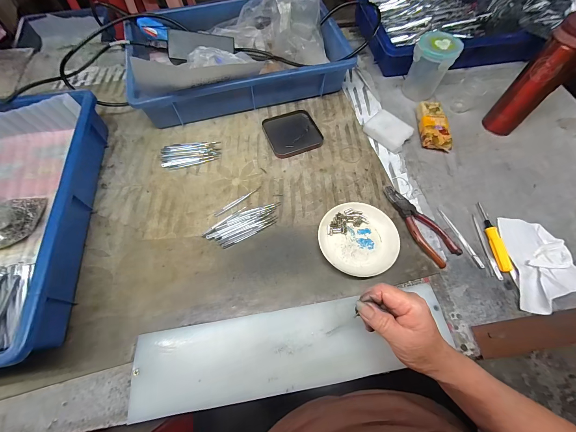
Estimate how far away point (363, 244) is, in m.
0.374
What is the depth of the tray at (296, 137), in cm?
50.4
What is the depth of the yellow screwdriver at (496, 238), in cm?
39.5
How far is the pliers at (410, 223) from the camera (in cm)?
40.5
